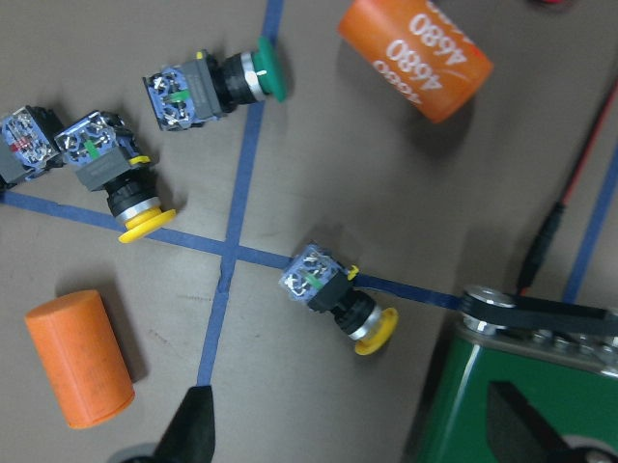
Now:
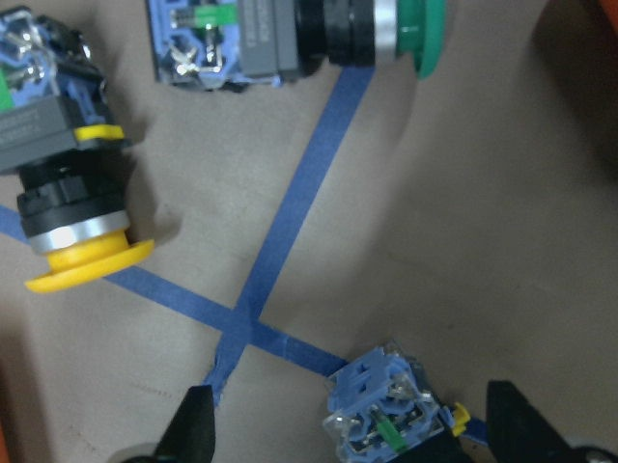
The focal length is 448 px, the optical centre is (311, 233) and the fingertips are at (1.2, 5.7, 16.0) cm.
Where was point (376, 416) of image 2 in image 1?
[303, 272]
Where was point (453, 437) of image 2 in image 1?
[348, 280]
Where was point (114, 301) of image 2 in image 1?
[161, 251]
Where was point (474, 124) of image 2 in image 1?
[321, 117]
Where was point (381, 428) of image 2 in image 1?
[308, 279]
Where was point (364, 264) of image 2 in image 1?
[286, 202]
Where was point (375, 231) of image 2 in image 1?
[286, 183]
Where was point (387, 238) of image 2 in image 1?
[293, 185]
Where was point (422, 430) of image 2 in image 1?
[328, 275]
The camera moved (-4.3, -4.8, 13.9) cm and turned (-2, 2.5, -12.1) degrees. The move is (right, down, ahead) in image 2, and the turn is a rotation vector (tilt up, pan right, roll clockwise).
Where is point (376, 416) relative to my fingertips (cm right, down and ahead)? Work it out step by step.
In image 1: (303, 272)
Lens distortion: small
With the camera's turn undone = (303, 272) rotated by (2, -2.5, 12.1) degrees = (277, 252)
Parallax in y = 252 - 416 = -164 px
Pixels from centre = 252 - 233 = 19 px
Depth = (focal length · move down - pixels from centre · move ahead) / parallax = (448 · (-4.8) - 19 · 13.9) / (-164) = (-2150.4 - 264.1) / (-164) = -2414.5 / (-164) = 14.7 cm
Right of the camera = (x - centre x) · depth / focal length = (376 - 311) · 14.7 / 448 = 2.1 cm
Down from the camera = (y - centre y) · depth / focal length = (416 - 233) · 14.7 / 448 = 6.0 cm
Offset = (right, down, depth) - fingertips = (2.1, 6.0, 14.7) - (1.2, 5.7, 16.0) = (0.9, 0.3, -1.3) cm
Between the fingers? yes
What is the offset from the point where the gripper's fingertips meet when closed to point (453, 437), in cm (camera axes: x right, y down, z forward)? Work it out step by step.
In image 1: (348, 280)
Lens distortion: small
With the camera's turn undone = (348, 280) rotated by (2, -2.5, 12.1) degrees = (319, 269)
Parallax in y = 269 - 437 = -168 px
Pixels from centre = 269 - 233 = 36 px
Depth = (focal length · move down - pixels from centre · move ahead) / parallax = (448 · (-4.8) - 36 · 13.9) / (-168) = (-2150.4 - 500.4) / (-168) = -2650.8 / (-168) = 15.8 cm
Right of the camera = (x - centre x) · depth / focal length = (453 - 311) · 15.8 / 448 = 5.0 cm
Down from the camera = (y - centre y) · depth / focal length = (437 - 233) · 15.8 / 448 = 7.2 cm
Offset = (right, down, depth) - fingertips = (5.0, 7.2, 15.8) - (1.2, 5.7, 16.0) = (3.8, 1.5, -0.2) cm
Between the fingers? maybe
